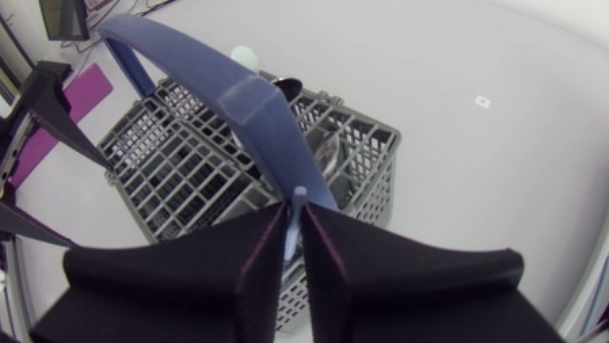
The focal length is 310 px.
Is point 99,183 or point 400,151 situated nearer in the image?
point 400,151

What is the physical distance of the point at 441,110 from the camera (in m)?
0.325

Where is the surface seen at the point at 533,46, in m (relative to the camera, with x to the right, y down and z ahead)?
(0.350, -0.172, 0.343)

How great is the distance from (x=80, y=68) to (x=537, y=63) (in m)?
1.052

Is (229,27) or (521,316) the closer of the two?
(521,316)

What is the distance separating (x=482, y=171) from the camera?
272 millimetres

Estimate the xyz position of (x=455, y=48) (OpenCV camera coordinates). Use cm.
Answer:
(21.7, -16.8, 37.6)

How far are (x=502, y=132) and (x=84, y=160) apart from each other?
23.88 inches

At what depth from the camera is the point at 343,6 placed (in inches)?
19.77

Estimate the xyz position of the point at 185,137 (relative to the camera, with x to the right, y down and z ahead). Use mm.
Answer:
(-89, -24, 217)

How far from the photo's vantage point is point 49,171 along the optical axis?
1.451 ft

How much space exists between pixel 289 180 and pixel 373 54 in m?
0.363

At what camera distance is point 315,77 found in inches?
15.86

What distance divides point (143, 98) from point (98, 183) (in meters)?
0.229

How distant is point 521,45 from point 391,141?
0.362 meters

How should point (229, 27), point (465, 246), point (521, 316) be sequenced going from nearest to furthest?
point (521, 316) < point (465, 246) < point (229, 27)

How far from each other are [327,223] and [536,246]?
25.2 centimetres

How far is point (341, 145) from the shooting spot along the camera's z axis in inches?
7.56

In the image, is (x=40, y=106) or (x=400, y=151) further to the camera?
(x=400, y=151)

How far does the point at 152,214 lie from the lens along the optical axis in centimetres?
17.7

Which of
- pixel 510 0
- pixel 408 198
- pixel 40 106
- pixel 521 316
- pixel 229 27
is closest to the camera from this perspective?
pixel 521 316

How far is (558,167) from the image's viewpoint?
0.245 metres

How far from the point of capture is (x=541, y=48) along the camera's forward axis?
337mm
